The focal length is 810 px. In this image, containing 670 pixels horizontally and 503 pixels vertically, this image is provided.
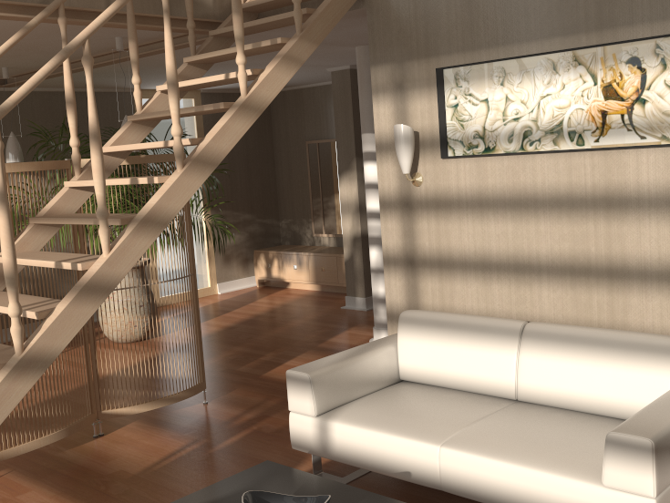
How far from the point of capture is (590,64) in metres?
3.73

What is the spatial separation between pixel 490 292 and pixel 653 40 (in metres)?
1.51

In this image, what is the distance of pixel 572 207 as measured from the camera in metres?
3.92

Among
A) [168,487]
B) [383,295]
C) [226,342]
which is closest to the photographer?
[168,487]

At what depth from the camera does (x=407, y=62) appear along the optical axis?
176 inches

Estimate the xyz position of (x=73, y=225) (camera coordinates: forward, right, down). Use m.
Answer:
(4.70, -1.51, -0.15)

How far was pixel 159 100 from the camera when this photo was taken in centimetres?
473

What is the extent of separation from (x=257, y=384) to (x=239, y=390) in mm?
153

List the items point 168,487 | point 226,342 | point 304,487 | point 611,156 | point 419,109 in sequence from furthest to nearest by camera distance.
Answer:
point 226,342 > point 419,109 > point 168,487 > point 611,156 > point 304,487

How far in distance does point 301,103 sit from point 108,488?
647 cm

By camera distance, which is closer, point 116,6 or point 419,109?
point 116,6

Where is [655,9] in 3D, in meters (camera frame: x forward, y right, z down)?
(3.50, 1.42, -1.07)

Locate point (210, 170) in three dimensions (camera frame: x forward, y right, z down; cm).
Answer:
(386, -59, -38)

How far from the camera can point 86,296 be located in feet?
11.2

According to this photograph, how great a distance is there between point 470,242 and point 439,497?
137 centimetres

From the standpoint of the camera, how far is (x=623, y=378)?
11.0 feet

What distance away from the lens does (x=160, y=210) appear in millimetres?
3664

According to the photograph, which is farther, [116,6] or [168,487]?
[168,487]

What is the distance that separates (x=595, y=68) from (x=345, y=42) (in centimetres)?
271

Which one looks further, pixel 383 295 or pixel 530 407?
pixel 383 295

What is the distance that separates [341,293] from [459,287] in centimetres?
465

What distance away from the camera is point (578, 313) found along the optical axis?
3975 millimetres

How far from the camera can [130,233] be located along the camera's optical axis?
356 centimetres
